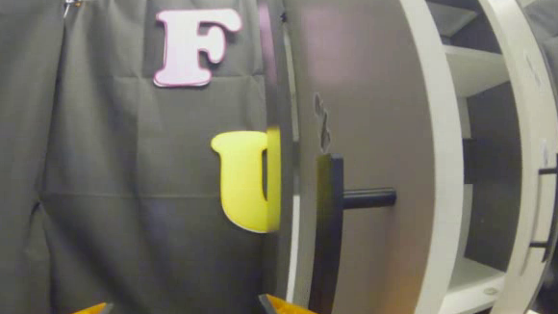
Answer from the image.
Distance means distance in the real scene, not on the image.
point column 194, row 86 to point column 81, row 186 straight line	49.6 centimeters
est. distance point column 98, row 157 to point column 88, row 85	28.9 centimeters
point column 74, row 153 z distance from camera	76.2 centimeters
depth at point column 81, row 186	74.8 centimeters
